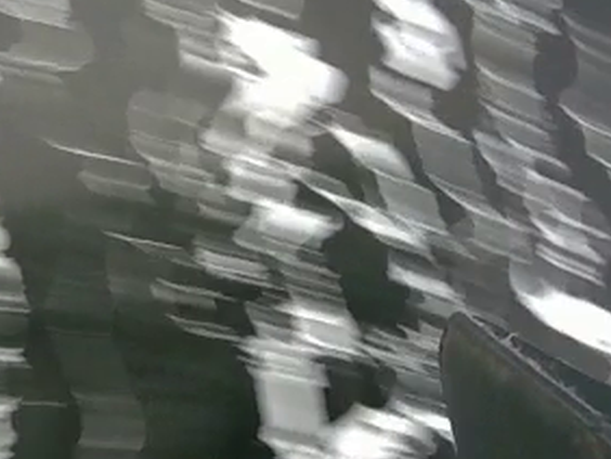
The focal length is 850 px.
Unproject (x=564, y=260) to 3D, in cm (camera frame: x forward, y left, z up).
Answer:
(29.3, -8.5, -1.0)

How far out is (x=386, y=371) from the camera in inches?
10.87

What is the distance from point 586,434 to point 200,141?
8.61 inches

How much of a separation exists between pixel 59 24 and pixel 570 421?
0.863 ft

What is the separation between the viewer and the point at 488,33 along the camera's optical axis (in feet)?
1.05

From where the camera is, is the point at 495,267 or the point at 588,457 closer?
the point at 588,457

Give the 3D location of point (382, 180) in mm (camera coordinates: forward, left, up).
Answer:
(299, -26, 17)

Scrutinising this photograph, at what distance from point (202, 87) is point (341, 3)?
6.3cm

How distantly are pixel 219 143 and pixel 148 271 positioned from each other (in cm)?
5.3

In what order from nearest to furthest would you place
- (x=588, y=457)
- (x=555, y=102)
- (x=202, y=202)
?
(x=588, y=457), (x=202, y=202), (x=555, y=102)

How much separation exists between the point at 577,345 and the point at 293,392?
0.304 ft

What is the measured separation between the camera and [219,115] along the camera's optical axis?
30.3 cm

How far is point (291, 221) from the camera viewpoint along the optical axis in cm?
29.1

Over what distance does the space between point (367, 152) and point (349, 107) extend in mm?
19

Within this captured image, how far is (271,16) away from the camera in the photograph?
319 mm

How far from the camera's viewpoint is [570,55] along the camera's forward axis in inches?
12.61

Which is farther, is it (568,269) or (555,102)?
(555,102)

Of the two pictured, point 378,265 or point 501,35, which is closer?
point 378,265

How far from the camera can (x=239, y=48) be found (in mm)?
313

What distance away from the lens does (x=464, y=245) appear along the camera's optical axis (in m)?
0.29

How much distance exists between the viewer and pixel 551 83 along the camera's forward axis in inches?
12.44

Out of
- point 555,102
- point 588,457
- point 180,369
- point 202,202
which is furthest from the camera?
point 555,102

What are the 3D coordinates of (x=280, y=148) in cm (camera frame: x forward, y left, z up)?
(30.0, 0.9, 2.9)
